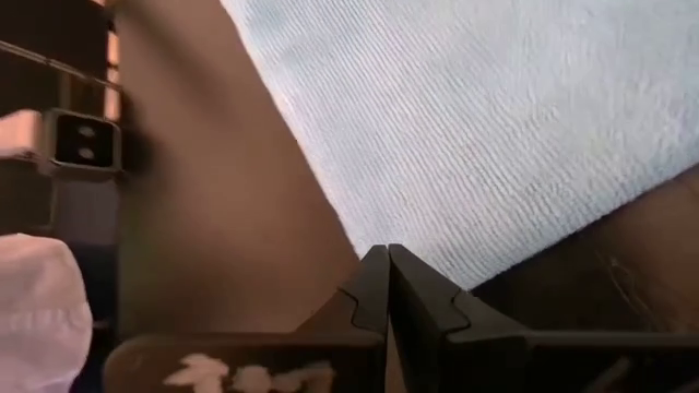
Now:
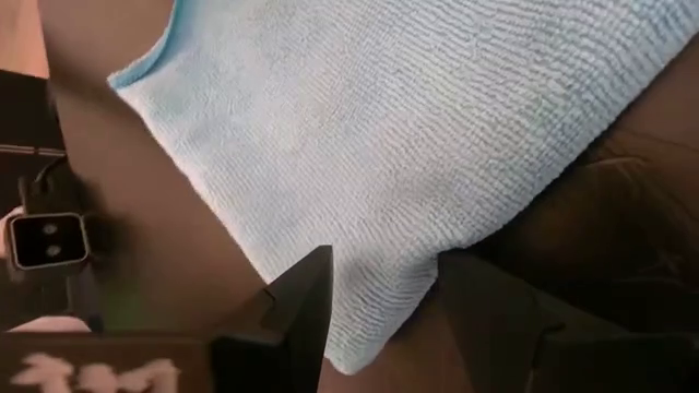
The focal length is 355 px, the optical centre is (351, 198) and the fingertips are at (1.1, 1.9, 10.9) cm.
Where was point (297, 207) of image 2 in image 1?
[386, 149]
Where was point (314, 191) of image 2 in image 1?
[405, 136]
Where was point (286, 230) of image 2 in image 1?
[371, 170]
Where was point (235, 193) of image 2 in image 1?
[323, 121]
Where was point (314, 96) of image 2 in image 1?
[426, 42]
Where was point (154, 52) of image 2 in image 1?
out of view
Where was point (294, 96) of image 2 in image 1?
[403, 37]
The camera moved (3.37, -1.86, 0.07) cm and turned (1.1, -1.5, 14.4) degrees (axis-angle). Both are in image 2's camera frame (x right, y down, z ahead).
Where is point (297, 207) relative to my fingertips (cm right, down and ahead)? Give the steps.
In image 1: (386, 149)
Lens distortion: small
With the camera's turn undone = (386, 149) rotated by (-1.1, 1.5, -14.4) degrees = (383, 147)
Parallax in x = 383 - 297 = 86 px
Pixels from centre = 383 - 351 = 32 px
Depth = (focal length * move right - pixels from centre * move ahead) / parallax = (355 * 3.37 - 32 * 0.07) / 86 = (1196.35 - 2.24) / 86 = 1194.11 / 86 = 13.9 cm
Right of the camera = (x - centre x) * depth / focal length = (297 - 351) * 13.9 / 355 = -2.1 cm
Down from the camera = (y - centre y) * depth / focal length = (207 - 198) * 13.9 / 355 = 0.4 cm
From the fingertips = (right, down, depth) - fingertips = (-2.1, 0.4, 13.9) - (1.1, 1.9, 10.9) = (-3.2, -1.5, 3.0) cm
Would the fingertips close on that exact spot? no
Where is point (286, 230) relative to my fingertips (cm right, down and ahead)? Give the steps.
In image 1: (371, 170)
Lens distortion: small
With the camera's turn undone = (371, 170) rotated by (-1.1, 1.5, -14.4) degrees = (373, 171)
Parallax in x = 373 - 286 = 87 px
Pixels from centre = 373 - 351 = 22 px
Depth = (focal length * move right - pixels from centre * move ahead) / parallax = (355 * 3.37 - 22 * 0.07) / 87 = (1196.35 - 1.54) / 87 = 1194.81 / 87 = 13.7 cm
Right of the camera = (x - centre x) * depth / focal length = (286 - 351) * 13.7 / 355 = -2.5 cm
Down from the camera = (y - centre y) * depth / focal length = (230 - 198) * 13.7 / 355 = 1.2 cm
From the fingertips = (right, down, depth) - fingertips = (-2.5, 1.2, 13.7) - (1.1, 1.9, 10.9) = (-3.6, -0.7, 2.8) cm
Would the fingertips close on that exact spot? no
